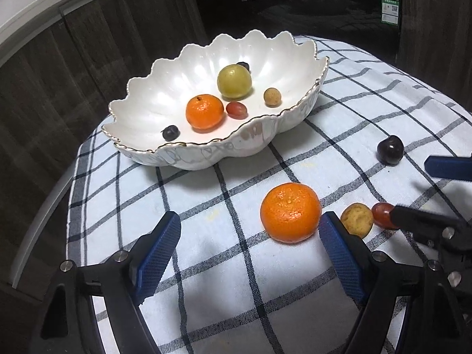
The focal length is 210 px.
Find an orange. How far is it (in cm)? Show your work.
Location: (291, 212)
Edge pixels: (262, 225), (319, 201)
Size in the image = sqrt((319 - 262)^2 + (225 - 201)^2) = 62 px
Real size ≈ 4.3 cm
Depth = focal length * real size / size in the image = 210 * 4.3 / 62 = 14.6 cm
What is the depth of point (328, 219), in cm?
10.4
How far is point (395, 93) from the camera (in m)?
0.23
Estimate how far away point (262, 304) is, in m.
0.12
